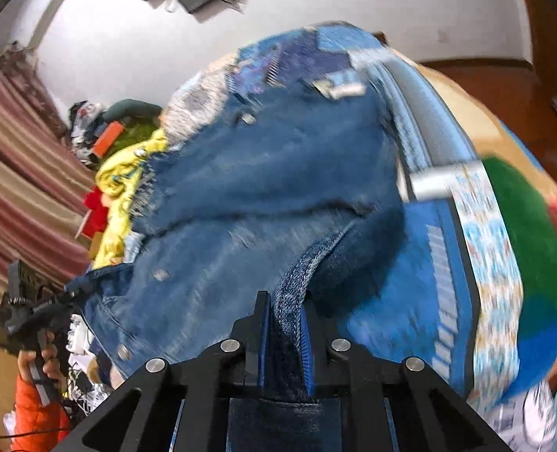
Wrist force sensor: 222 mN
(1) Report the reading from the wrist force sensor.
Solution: 222 mN
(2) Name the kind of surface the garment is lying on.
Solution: A bed with a patterned, multicoloured cover
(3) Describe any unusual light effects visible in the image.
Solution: Rows of small, pale purplish spots of light appear across parts of the image.
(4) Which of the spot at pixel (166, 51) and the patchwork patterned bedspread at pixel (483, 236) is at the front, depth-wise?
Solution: The patchwork patterned bedspread at pixel (483, 236).
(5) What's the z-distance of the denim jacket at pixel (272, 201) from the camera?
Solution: 246 mm.
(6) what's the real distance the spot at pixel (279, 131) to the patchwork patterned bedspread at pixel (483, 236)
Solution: 300 mm.
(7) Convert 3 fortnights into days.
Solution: Three fortnights is 42 days.
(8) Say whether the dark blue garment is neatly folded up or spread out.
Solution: It is mostly spread out, with one part lifted up by the gripper.
